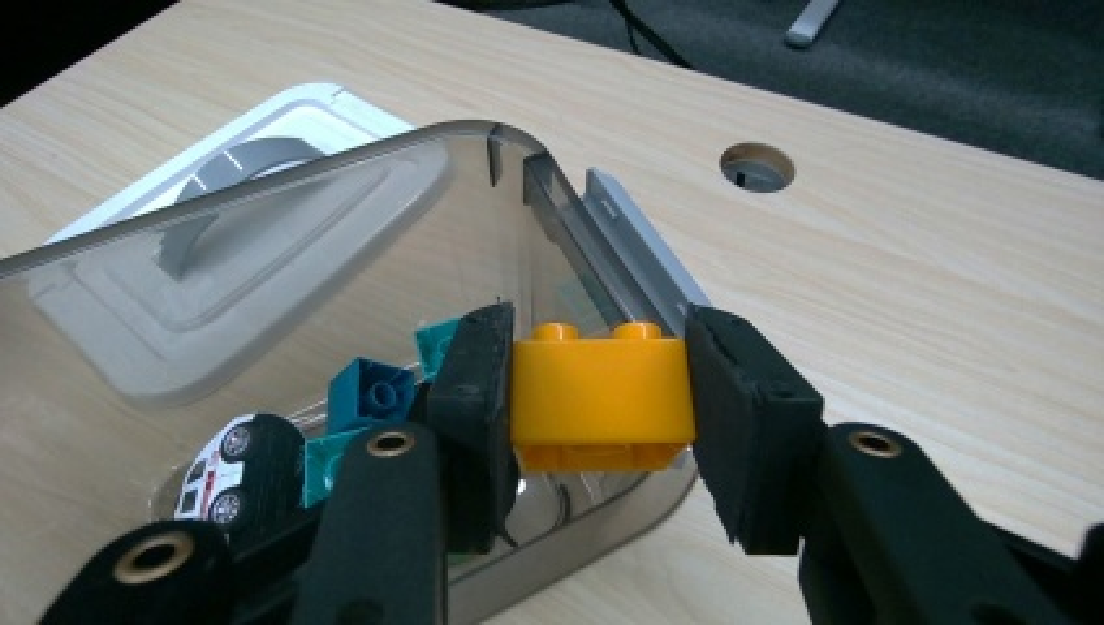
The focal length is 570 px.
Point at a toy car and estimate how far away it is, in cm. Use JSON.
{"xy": [243, 480], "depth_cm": 22.6}
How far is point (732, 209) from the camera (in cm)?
36.2
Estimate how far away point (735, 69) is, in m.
1.505
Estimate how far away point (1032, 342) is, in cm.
30.1
